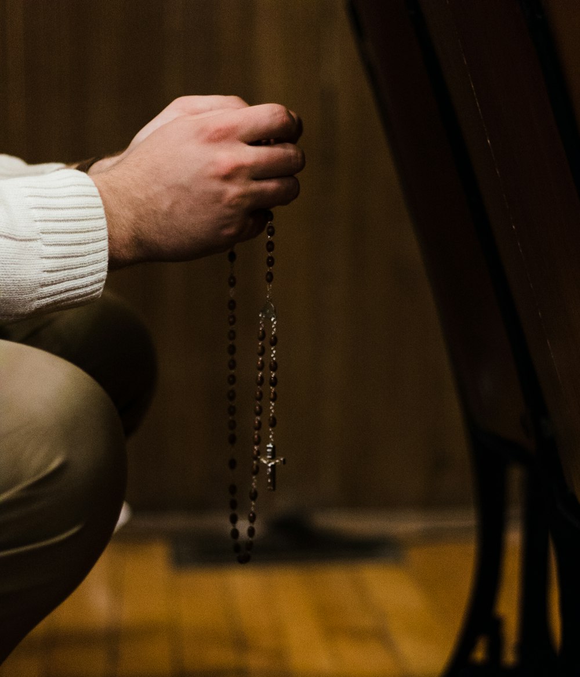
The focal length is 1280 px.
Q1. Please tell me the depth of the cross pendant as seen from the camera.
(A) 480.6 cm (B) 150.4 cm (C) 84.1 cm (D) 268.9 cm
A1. C

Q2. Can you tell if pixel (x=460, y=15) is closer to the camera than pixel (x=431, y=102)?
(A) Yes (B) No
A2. A

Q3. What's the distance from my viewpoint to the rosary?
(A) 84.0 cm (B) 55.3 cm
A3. A

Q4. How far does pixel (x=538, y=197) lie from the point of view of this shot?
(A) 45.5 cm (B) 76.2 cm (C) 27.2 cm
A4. B

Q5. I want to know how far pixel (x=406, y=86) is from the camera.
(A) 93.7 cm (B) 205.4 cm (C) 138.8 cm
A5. A

